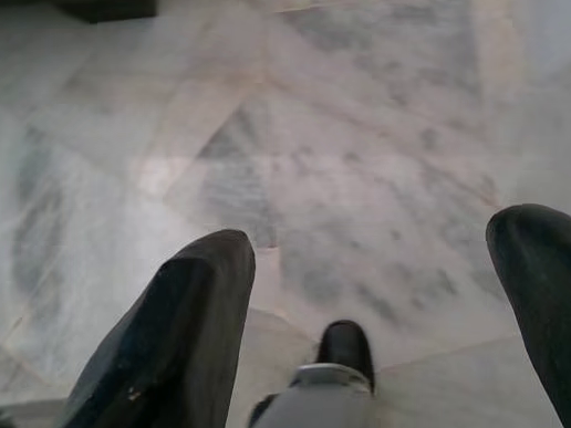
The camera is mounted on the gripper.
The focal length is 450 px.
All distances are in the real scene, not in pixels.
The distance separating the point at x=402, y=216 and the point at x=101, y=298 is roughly 468 millimetres.
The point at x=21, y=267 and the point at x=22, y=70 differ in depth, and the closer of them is the point at x=21, y=267.
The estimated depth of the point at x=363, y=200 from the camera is 632 millimetres.
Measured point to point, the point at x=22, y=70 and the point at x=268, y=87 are 518 millimetres apart.
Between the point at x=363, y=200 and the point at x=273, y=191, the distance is 132 millimetres.
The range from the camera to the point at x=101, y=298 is 679 millimetres.
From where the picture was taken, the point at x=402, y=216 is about 622 millimetres away.
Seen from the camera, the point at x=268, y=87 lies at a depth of 671 millimetres.
